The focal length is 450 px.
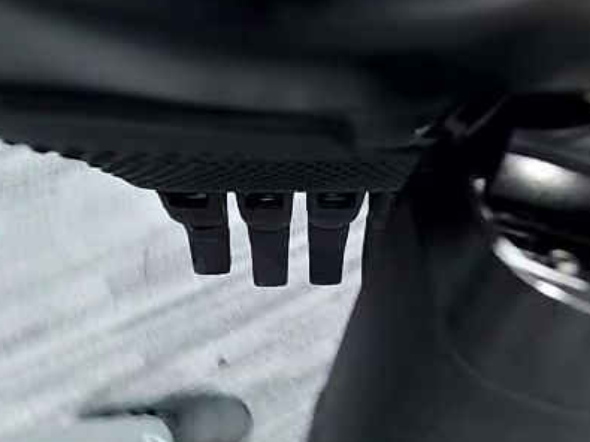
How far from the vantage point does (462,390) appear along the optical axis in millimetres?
59

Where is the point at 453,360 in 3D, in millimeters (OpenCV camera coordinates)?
(21, 19, 59)

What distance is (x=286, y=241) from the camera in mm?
173

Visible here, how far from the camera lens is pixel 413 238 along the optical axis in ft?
0.216

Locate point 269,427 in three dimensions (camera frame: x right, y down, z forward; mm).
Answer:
(-32, 262, 563)

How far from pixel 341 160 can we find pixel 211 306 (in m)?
0.544

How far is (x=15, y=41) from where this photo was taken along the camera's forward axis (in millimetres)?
54

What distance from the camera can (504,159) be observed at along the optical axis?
0.060 meters

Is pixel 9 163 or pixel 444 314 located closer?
pixel 444 314

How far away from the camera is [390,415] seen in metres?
0.067

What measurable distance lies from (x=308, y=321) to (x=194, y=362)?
15.5 cm

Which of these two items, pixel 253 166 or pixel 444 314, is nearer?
pixel 444 314

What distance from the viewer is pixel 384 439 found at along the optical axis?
0.223ft

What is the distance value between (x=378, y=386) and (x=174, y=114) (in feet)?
0.163

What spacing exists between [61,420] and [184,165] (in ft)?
1.903

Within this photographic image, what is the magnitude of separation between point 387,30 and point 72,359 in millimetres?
611

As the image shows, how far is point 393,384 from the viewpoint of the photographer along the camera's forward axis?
0.217ft

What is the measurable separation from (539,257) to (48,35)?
2.53 inches

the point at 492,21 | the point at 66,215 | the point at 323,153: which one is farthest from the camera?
the point at 66,215

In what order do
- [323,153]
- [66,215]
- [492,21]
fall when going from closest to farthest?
[492,21] → [323,153] → [66,215]

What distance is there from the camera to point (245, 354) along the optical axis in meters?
0.582

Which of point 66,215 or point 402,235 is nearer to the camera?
point 402,235

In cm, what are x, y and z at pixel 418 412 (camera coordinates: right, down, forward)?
(1.8, 2.8, 6.3)
